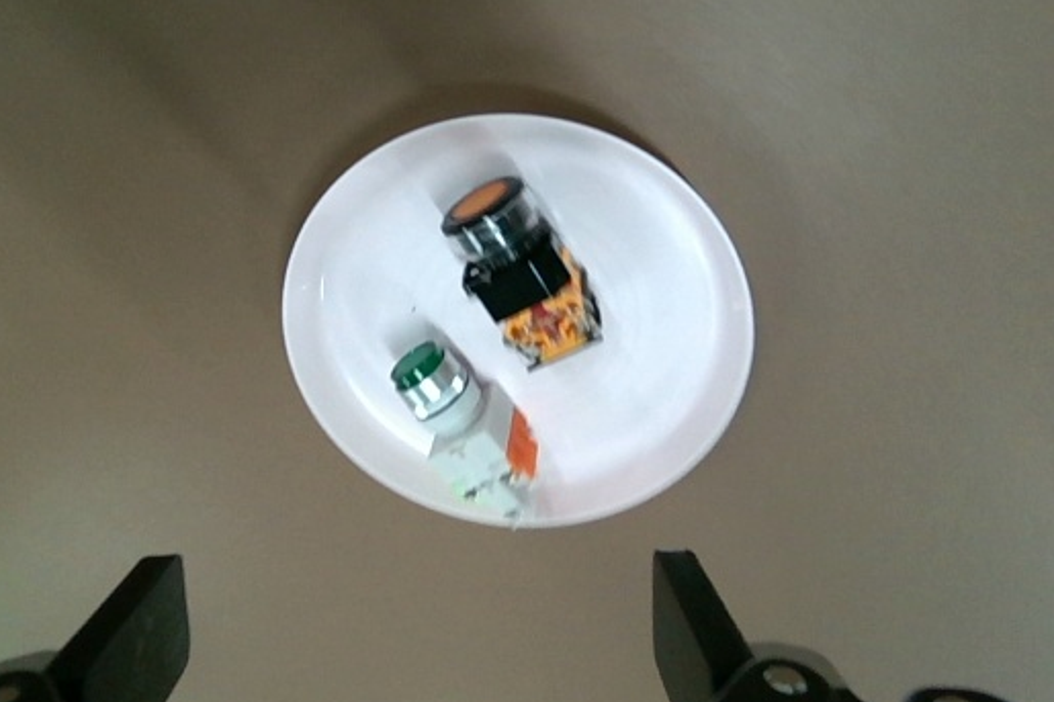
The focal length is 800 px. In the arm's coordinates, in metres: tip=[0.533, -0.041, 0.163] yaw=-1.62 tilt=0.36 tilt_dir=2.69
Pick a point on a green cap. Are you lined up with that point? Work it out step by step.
Green cap: pixel (451, 408)
Where the gripper would land: (489, 282)
Gap right in the image ≈ -0.016 m
Gap up in the image ≈ -0.058 m
Image right, in the arm's axes = (cos(yaw), sin(yaw)) = (cos(-1.62), sin(-1.62)) = (-0.049, -0.999)
Image up, in the arm's axes = (-sin(yaw), cos(yaw)) = (0.999, -0.049)
Move = gap right * image right + gap up * image up = -0.016 * (-0.049, -0.999) + (-0.058) * (0.999, -0.049) = (-0.057, 0.019) m
New position = tip + move = (0.533, -0.041) + (-0.057, 0.019) = (0.476, -0.022) m
Distance to move = sqrt((-0.057)^2 + 0.019^2) = 0.060 m
Lined up (within 0.02 m)? 0.060 >= 0.02, so no
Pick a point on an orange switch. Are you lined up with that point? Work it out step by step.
Orange switch: pixel (514, 273)
Where the gripper would land: (489, 282)
Gap right in the image ≈ 0.009 m
Gap up in the image ≈ 0.003 m
Image right, in the arm's axes = (cos(yaw), sin(yaw)) = (cos(-1.62), sin(-1.62)) = (-0.049, -0.999)
Image up, in the arm's axes = (-sin(yaw), cos(yaw)) = (0.999, -0.049)
Move = gap right * image right + gap up * image up = 0.009 * (-0.049, -0.999) + 0.003 * (0.999, -0.049) = (0.003, -0.009) m
New position = tip + move = (0.533, -0.041) + (0.003, -0.009) = (0.536, -0.050) m
Distance to move = sqrt(0.003^2 + (-0.009)^2) = 0.009 m
Lined up (within 0.02 m)? 0.009 < 0.02, so yes
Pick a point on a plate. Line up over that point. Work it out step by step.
Plate: pixel (672, 297)
Where the gripper would land: (489, 282)
Gap right in the image ≈ 0.068 m
Gap up in the image ≈ -0.016 m
Image right, in the arm's axes = (cos(yaw), sin(yaw)) = (cos(-1.62), sin(-1.62)) = (-0.049, -0.999)
Image up, in the arm's axes = (-sin(yaw), cos(yaw)) = (0.999, -0.049)
Move = gap right * image right + gap up * image up = 0.068 * (-0.049, -0.999) + (-0.016) * (0.999, -0.049) = (-0.019, -0.067) m
New position = tip + move = (0.533, -0.041) + (-0.019, -0.067) = (0.514, -0.108) m
Distance to move = sqrt((-0.019)^2 + (-0.067)^2) = 0.070 m
Lined up before moving (within 0.02 m)? 0.070 >= 0.02, so no
